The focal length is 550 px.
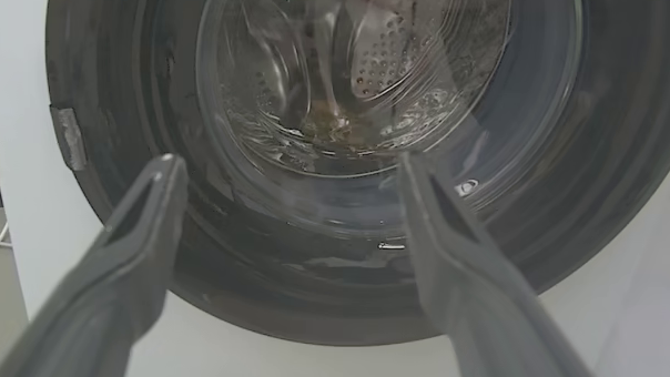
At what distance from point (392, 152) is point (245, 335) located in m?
0.23

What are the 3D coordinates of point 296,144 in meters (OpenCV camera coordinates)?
(-0.035, -0.040, 0.487)

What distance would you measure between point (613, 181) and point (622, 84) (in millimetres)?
86

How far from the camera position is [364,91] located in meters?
0.48

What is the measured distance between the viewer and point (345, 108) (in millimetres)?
485

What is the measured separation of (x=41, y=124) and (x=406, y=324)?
35.4 cm

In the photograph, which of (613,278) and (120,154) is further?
(613,278)

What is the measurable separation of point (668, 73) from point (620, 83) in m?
0.04

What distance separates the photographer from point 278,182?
479 mm

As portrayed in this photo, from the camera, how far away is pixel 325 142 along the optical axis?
496 millimetres

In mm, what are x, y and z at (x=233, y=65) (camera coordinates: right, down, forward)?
(-80, -97, 422)

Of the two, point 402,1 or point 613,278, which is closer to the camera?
point 402,1

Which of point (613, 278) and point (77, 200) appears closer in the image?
point (77, 200)

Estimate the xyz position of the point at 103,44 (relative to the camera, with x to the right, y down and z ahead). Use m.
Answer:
(-0.154, -0.095, 0.347)

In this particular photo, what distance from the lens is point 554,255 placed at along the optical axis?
0.51m

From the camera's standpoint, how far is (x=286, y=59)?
44.2 centimetres

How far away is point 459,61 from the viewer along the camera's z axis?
480 millimetres

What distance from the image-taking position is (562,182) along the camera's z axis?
0.48m

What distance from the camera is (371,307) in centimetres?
51.1

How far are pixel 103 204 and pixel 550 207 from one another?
14.74 inches

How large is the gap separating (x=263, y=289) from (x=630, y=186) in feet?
1.08
